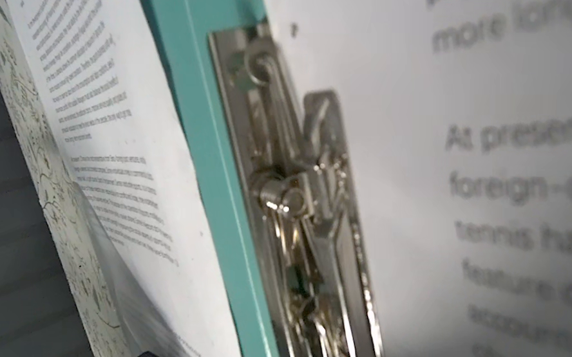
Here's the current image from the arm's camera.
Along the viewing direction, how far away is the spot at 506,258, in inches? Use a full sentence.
From the viewpoint of this photo, the spot at 506,258 is 2.0 inches away.
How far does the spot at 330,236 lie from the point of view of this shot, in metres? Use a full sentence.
From the viewpoint of this photo, the spot at 330,236 is 0.076 metres away.
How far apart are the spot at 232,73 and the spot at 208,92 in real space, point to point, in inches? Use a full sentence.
The spot at 232,73 and the spot at 208,92 are 0.7 inches apart.
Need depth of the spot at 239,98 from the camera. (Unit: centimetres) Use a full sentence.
In camera coordinates, the spot at 239,98 has a depth of 8.3 centimetres.
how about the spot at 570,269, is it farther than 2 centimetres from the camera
yes
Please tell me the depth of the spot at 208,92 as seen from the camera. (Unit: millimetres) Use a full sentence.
The spot at 208,92 appears at a camera distance of 98 millimetres.
